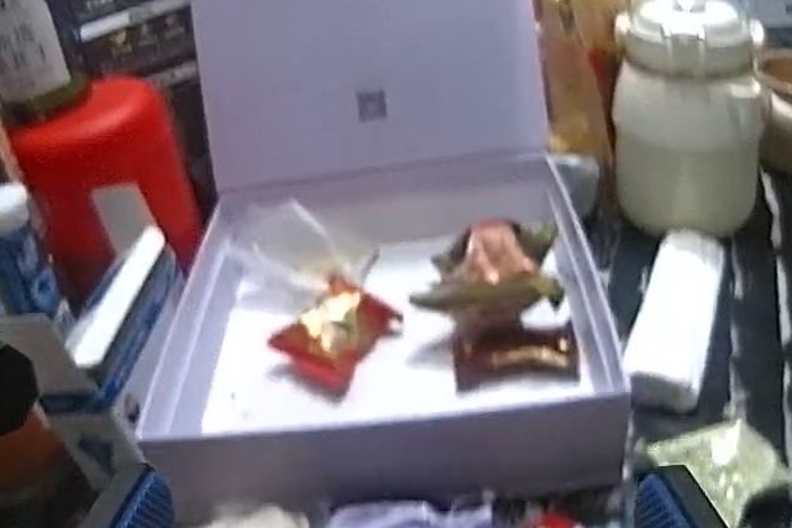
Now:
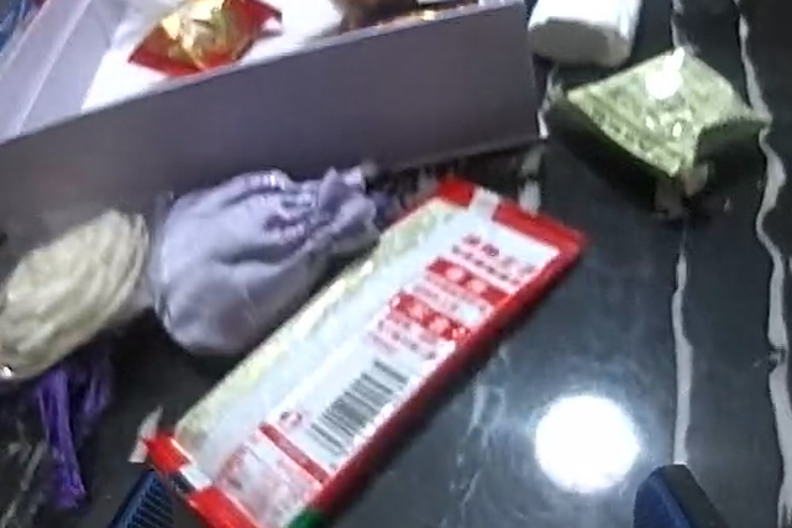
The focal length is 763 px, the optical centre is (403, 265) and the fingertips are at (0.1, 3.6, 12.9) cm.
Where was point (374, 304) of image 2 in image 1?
out of view
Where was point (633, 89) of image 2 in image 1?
[700, 453]
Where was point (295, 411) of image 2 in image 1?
out of view
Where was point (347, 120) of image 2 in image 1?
[476, 460]
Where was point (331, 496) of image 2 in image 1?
out of view
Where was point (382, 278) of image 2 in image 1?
out of view
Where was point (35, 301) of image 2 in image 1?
out of view
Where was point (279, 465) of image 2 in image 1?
out of view
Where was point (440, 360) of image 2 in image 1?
out of view
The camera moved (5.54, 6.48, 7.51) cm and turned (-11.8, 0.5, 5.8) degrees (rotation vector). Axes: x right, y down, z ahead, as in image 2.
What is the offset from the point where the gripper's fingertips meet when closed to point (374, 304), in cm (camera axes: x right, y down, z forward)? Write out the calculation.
In image 1: out of view, so can't triangulate
Depth by eye ≈ 22.4 cm
Right of the camera = (x - centre x) · depth / focal length = (374 - 403) · 22.4 / 763 = -0.9 cm
Down from the camera = (y - centre y) · depth / focal length = (304 - 265) · 22.4 / 763 = 1.1 cm
Offset = (right, down, depth) - fingertips = (-0.9, 1.1, 22.4) - (0.1, 3.6, 12.9) = (-1.0, -2.5, 9.5) cm
Between the fingers? no
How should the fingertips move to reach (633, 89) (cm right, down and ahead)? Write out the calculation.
In image 1: (700, 453)
Lens distortion: too large to triangulate
Depth by eye ≈ 25.2 cm
Right of the camera ≈ 8.0 cm
Down from the camera ≈ -6.1 cm
Offset = (right, down, depth) - fingertips = (8.0, -6.1, 25.2) - (0.1, 3.6, 12.9) = (7.9, -9.7, 12.3) cm
Between the fingers? no
